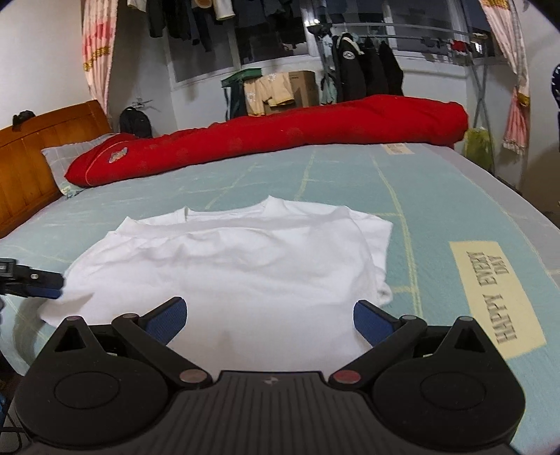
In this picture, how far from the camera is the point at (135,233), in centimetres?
Roughly 36.6 cm.
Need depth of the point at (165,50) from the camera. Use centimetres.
Roughly 204.6 cm.
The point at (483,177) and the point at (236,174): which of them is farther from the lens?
The point at (236,174).
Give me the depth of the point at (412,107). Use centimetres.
Roughly 65.3 cm.
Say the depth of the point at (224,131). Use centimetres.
Roughly 80.7 cm.
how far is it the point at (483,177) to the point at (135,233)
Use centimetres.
Roughly 67.6 cm.
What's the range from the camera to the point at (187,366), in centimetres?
Roughly 6.1 cm.
